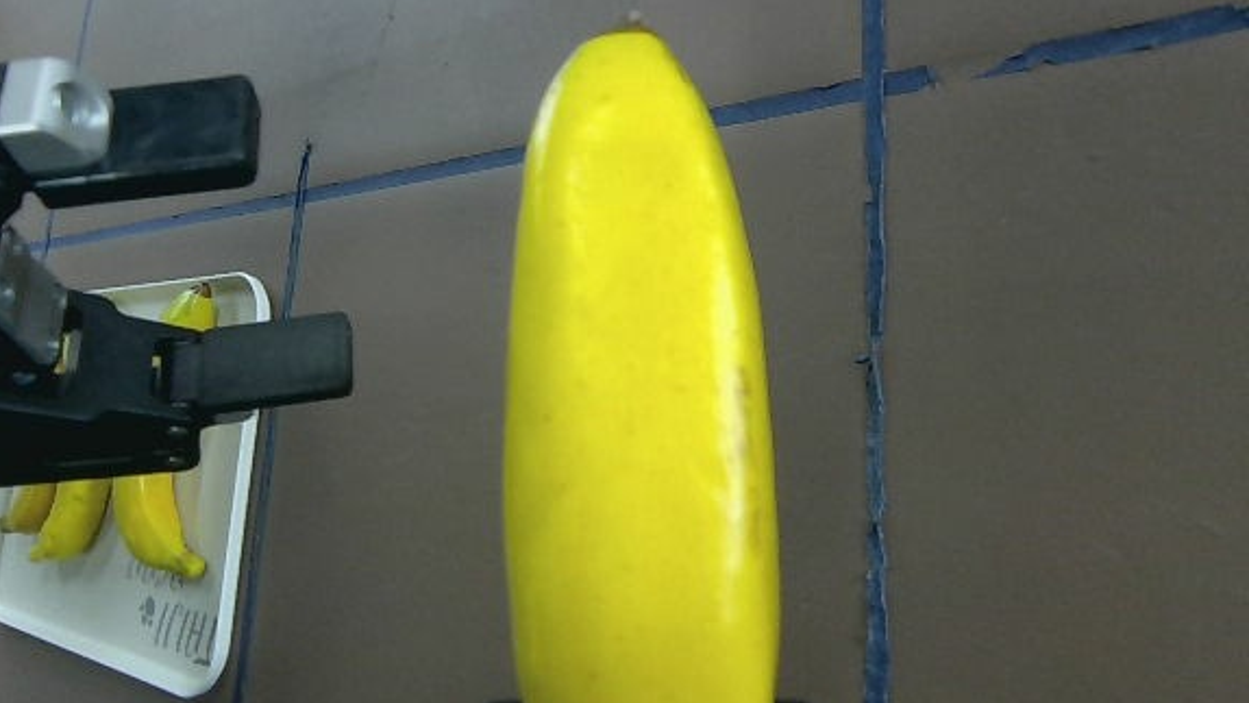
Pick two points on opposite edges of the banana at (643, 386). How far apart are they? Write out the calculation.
Real size ≈ 3.5 cm
Edges: (508, 386), (764, 386)
Size in the image = 764 − 508 = 256 px
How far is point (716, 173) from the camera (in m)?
0.15
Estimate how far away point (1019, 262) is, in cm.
36.2
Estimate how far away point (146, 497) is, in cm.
67.1
